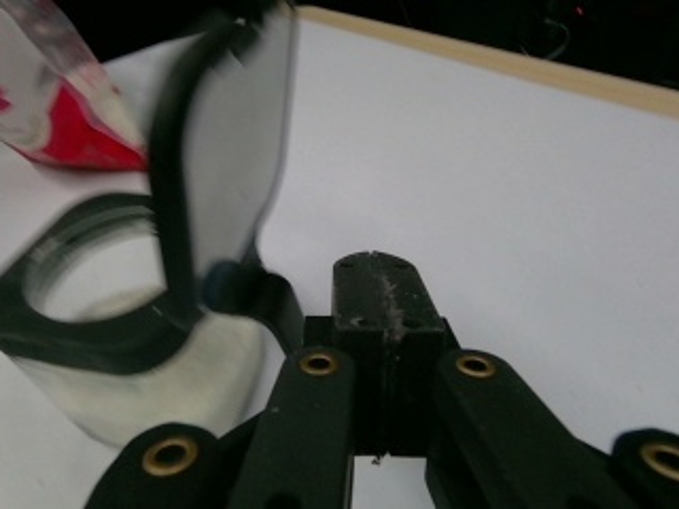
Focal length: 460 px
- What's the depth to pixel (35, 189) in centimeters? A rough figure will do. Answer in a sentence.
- I'd estimate 34 cm.
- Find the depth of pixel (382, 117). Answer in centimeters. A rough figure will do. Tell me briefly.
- 38 cm, roughly.
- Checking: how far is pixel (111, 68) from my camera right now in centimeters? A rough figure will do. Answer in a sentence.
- It's 51 cm away.
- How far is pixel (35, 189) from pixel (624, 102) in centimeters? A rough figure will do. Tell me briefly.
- About 49 cm.
